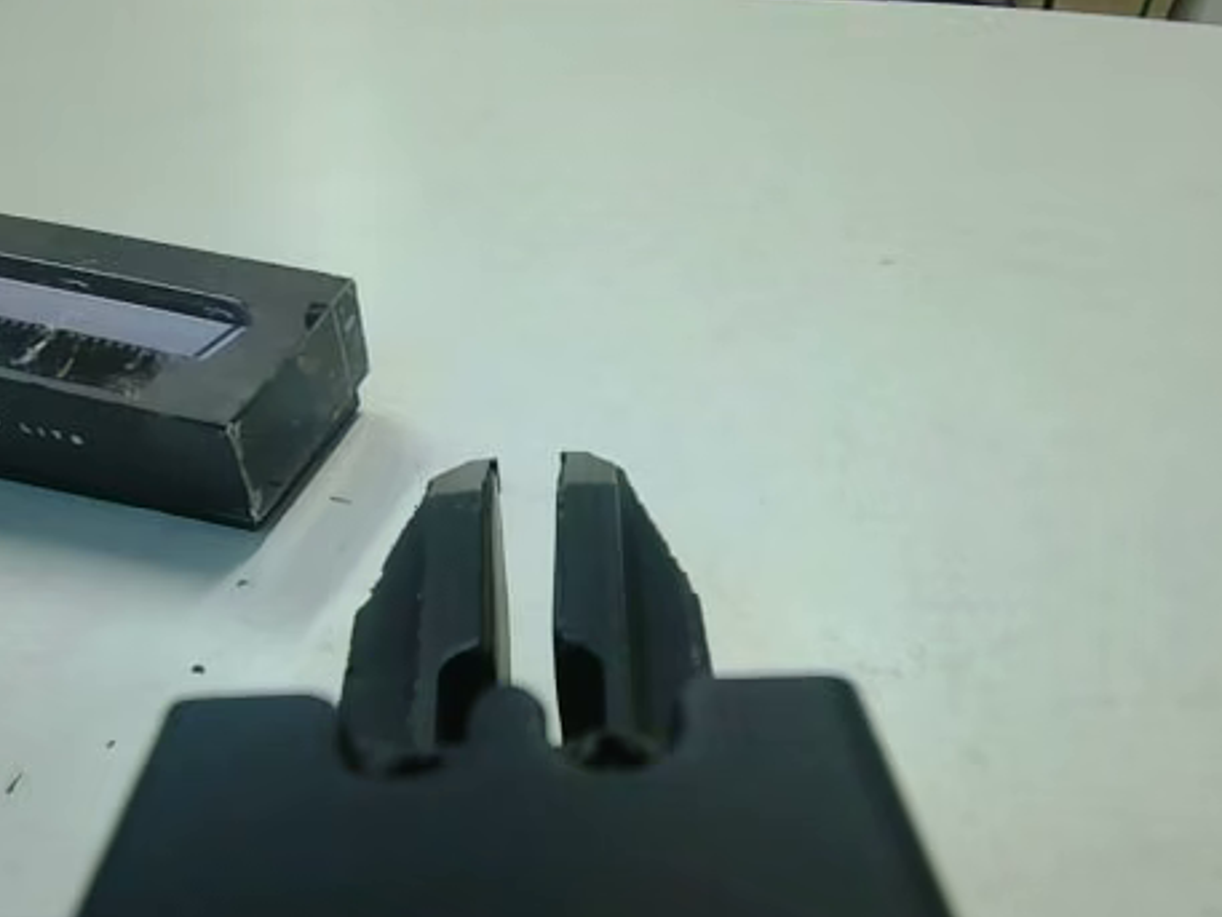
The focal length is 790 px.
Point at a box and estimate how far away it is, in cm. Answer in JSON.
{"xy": [78, 359], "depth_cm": 16.0}
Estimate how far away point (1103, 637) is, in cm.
14.1
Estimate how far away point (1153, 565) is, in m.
0.15
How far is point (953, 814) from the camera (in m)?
0.12
